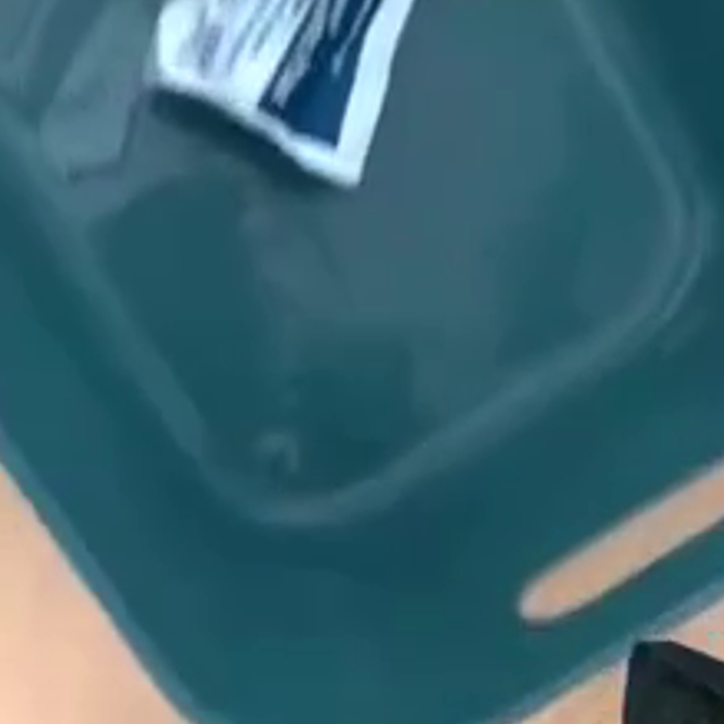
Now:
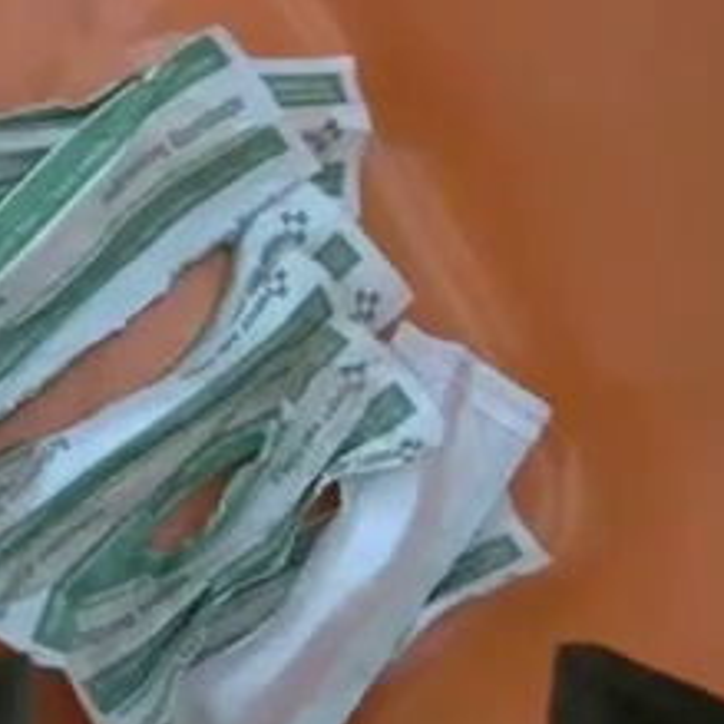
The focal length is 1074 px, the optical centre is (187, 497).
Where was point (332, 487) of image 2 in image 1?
out of view
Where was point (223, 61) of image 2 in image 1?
out of view
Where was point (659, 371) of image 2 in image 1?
out of view
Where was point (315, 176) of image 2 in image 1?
out of view
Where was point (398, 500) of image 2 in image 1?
out of view
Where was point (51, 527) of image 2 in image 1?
out of view
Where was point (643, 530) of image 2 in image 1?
out of view
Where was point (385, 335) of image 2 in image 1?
out of view
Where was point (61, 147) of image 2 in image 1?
out of view
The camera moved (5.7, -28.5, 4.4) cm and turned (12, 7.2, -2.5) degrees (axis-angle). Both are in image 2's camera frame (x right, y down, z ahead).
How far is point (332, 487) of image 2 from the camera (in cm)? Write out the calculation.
Same point in image 1: out of view, so can't triangulate
Estimated depth ≈ 18.7 cm
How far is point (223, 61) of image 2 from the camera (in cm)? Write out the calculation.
Same point in image 1: out of view, so can't triangulate
Estimated depth ≈ 16.7 cm
